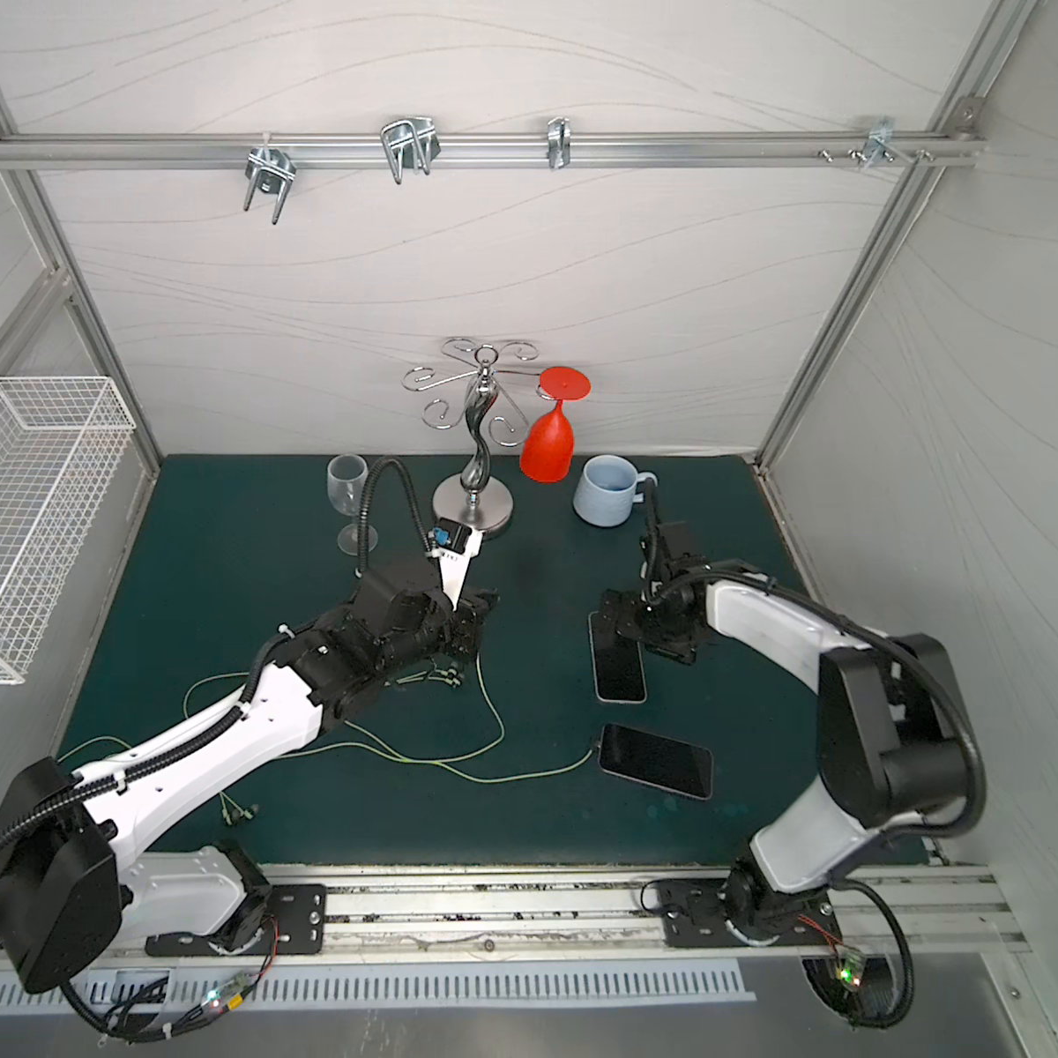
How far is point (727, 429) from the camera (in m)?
1.22
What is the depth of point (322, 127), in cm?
81.5
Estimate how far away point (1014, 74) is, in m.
0.76
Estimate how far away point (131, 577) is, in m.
1.07
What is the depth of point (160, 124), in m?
0.82
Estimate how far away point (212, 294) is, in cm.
100.2
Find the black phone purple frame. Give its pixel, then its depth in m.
(633, 755), 1.062 m
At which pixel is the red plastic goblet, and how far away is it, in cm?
(549, 440), 99.1 cm
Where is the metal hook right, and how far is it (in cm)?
(880, 139), 78.0 cm
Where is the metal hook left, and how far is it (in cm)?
(271, 170), 81.8 cm
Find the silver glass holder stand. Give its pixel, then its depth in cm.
(476, 390), 94.7 cm
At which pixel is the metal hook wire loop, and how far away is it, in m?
(406, 145), 0.786 m
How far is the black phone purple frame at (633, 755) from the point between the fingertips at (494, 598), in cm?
48.6
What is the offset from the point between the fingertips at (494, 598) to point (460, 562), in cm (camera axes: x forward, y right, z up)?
-9.0, -4.3, 4.9
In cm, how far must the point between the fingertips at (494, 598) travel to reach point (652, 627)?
21.5
